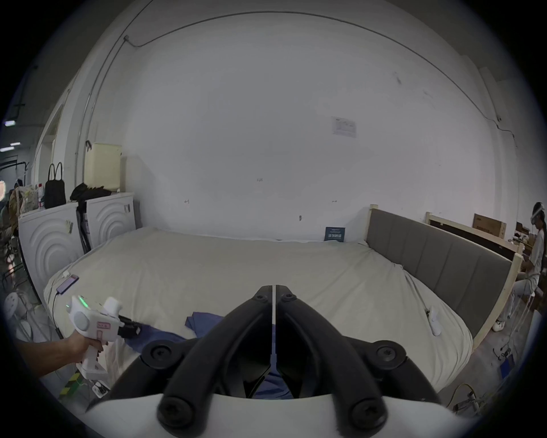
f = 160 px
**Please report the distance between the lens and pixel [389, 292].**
554 mm

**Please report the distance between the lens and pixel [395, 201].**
1236 mm

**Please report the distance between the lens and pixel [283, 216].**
1299 mm

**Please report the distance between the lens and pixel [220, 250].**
988 mm

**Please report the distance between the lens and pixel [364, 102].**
1066 mm

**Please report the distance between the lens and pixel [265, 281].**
684 mm

